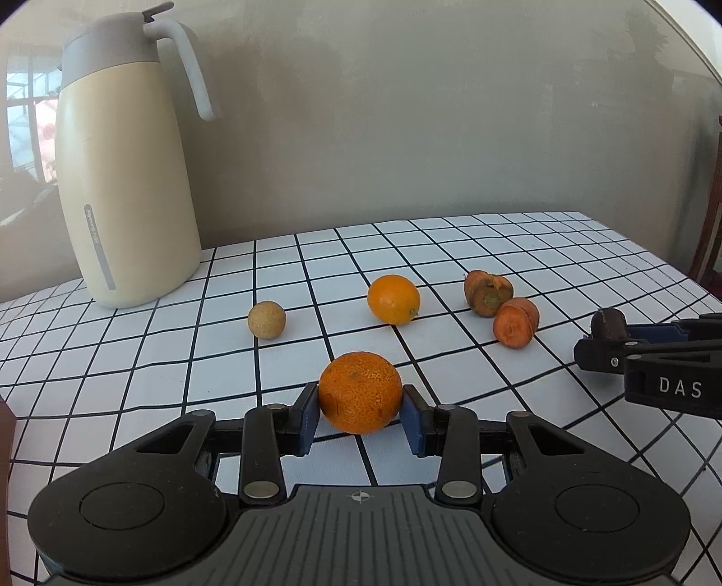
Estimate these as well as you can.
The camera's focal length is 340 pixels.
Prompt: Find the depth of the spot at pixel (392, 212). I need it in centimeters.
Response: 42.5 cm.

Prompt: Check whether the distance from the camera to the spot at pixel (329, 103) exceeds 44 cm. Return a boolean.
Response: False

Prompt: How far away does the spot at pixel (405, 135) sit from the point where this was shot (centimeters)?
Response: 37.3 cm.

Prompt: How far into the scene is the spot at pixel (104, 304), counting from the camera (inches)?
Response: 9.9 in.

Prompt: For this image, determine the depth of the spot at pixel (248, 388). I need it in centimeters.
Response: 18.6 cm.

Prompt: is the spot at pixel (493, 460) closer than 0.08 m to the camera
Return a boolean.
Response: False

